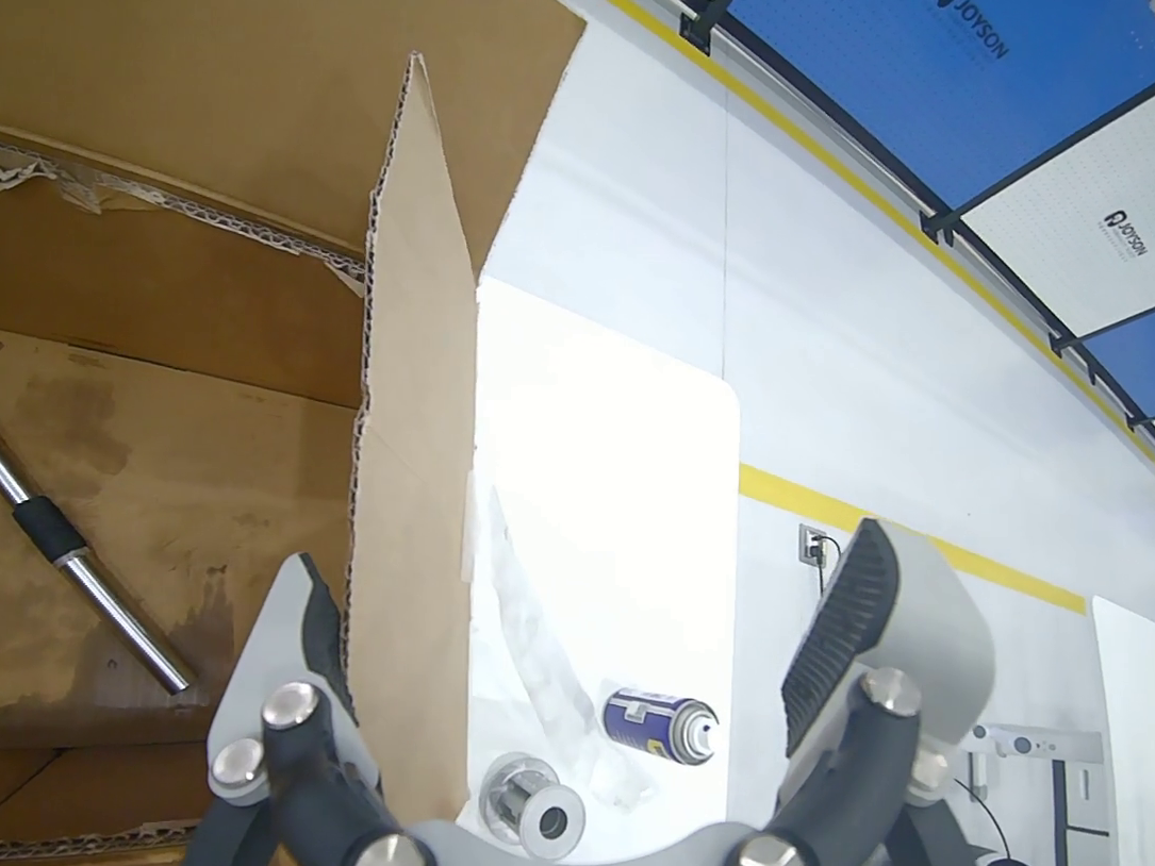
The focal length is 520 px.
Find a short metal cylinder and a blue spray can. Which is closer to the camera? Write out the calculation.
Short metal cylinder: at (532, 808), depth ≈ 31.6 cm
Blue spray can: at (656, 723), depth ≈ 35.4 cm
Compare the depths: 31.6 < 35.4
Answer: short metal cylinder
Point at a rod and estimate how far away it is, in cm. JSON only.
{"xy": [65, 549], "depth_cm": 26.3}
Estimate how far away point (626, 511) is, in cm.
46.2
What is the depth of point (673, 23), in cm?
176.2
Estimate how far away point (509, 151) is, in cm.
22.0
